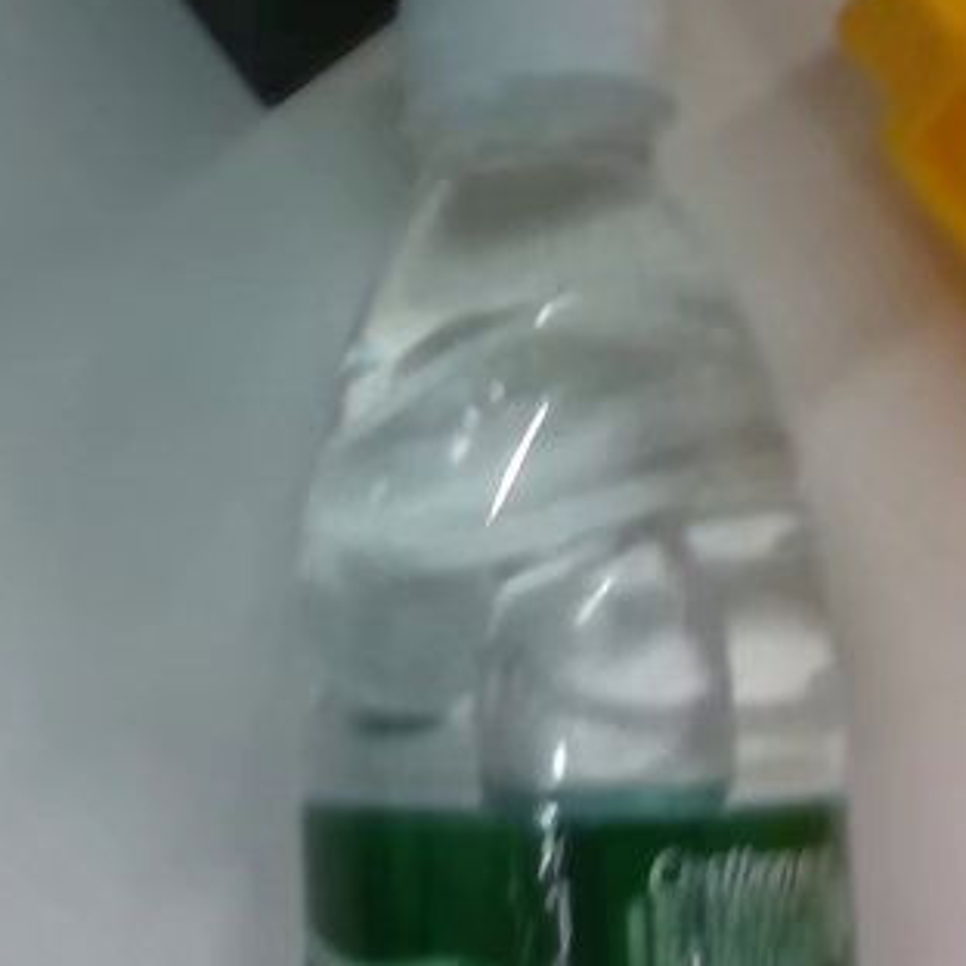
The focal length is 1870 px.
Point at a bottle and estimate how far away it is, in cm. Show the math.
Location: (577, 713)
Edges: (312, 484), (792, 478)
Apparent size = √((792 − 312)² + (484 − 478)²) = 480 px
Real size ≈ 5.1 cm
Distance from the camera = focal length × real size / apparent size = 1870 × 5.1 / 480 = 19.9 cm
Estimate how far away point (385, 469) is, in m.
0.198
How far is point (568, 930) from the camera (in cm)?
18.1
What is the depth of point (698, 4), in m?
0.261
